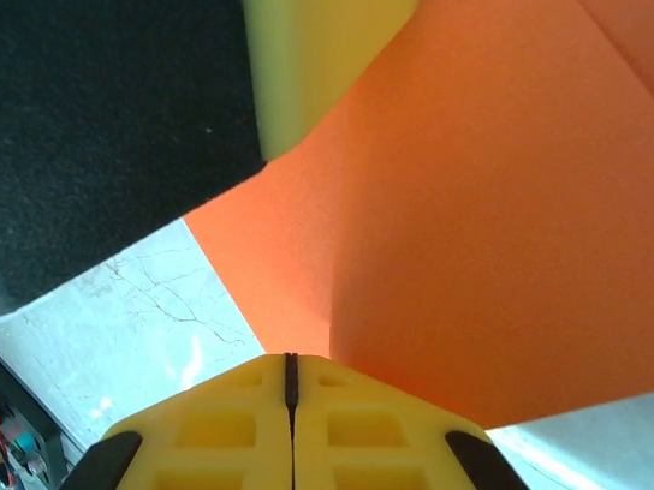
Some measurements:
Operator: Horizontal alignment with the orange sheet near x=463, y=238 requires moving which way, left or right?
Robot: The answer is right.
Operator: In the tool frame, what's the up-or-down component of the offset to the orange sheet near x=463, y=238 from the tool axis?
Robot: The orange sheet near x=463, y=238 is 0.031 meters up.
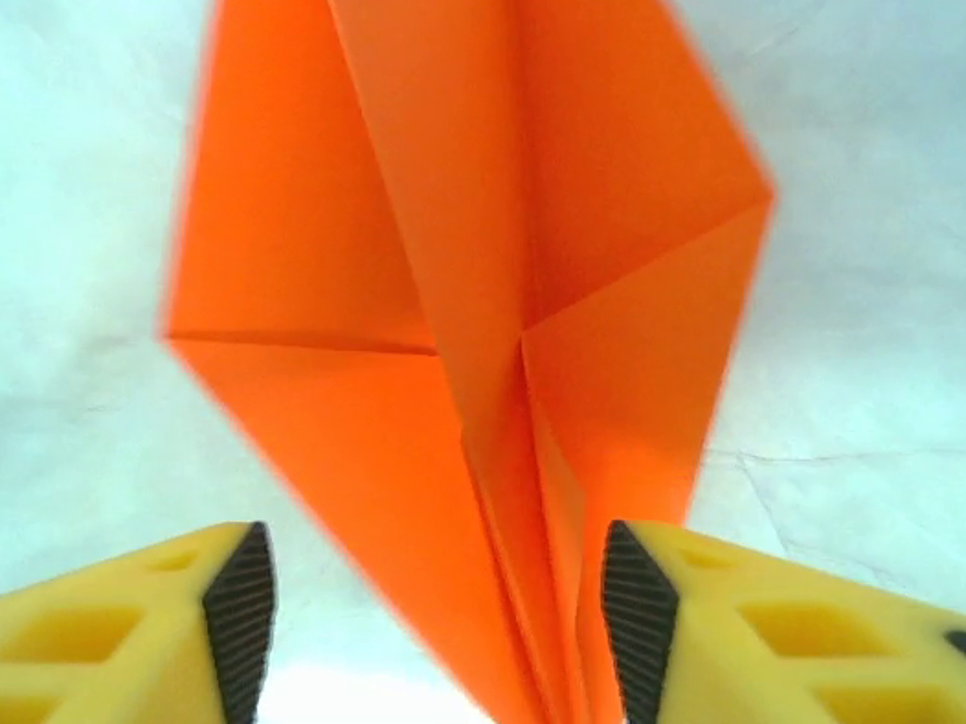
Operator: In the tool frame, what's the up-or-down component of the offset to the orange paper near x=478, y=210 from the tool axis?
Robot: The orange paper is 0.033 meters up.
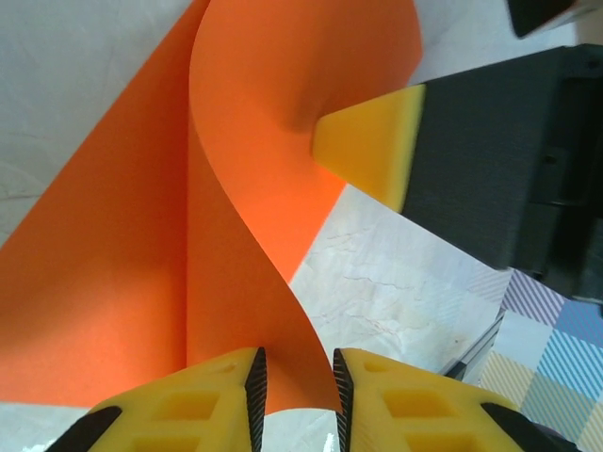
Operator: In the tool frame, what's the up-or-down component of the offset to the orange sheet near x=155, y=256 from the tool axis?
Robot: The orange sheet is 0.017 meters up.
